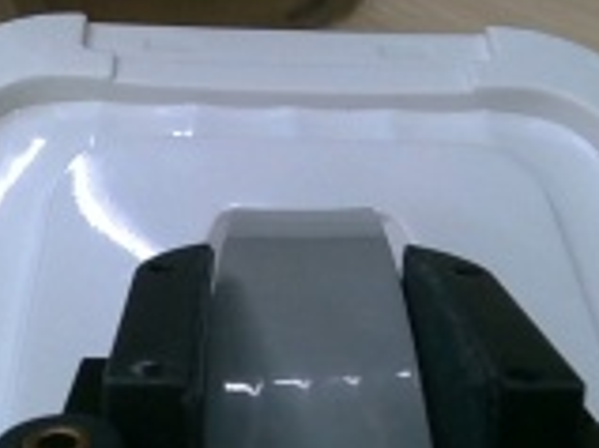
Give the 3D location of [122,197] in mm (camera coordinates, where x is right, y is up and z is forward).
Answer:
(-37, 6, 170)

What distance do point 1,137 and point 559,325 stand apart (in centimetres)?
12.8

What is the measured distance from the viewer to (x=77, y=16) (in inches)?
8.95

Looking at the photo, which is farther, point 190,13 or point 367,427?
point 190,13

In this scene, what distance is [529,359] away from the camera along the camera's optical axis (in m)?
0.074

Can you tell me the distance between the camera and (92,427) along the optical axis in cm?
6.8

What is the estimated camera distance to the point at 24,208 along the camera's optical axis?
164 millimetres

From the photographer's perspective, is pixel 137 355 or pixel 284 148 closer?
pixel 137 355

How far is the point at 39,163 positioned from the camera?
173mm

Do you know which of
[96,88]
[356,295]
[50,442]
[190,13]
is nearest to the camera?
[50,442]

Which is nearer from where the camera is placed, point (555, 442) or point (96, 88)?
point (555, 442)

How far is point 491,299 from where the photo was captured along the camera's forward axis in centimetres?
8.6

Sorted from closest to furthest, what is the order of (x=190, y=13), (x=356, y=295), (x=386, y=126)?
1. (x=356, y=295)
2. (x=386, y=126)
3. (x=190, y=13)

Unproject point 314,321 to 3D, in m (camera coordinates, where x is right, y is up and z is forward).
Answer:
(0.001, -0.010, 0.084)

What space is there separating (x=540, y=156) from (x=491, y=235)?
0.029 meters

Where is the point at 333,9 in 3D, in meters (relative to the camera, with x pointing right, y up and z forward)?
(0.011, 0.072, 0.281)

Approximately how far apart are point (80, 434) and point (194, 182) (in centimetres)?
11.4

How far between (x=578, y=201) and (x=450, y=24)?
0.107 m

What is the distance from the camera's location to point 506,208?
7.67 inches

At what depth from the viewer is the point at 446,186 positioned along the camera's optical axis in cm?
19.6

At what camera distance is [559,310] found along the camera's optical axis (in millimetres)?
181
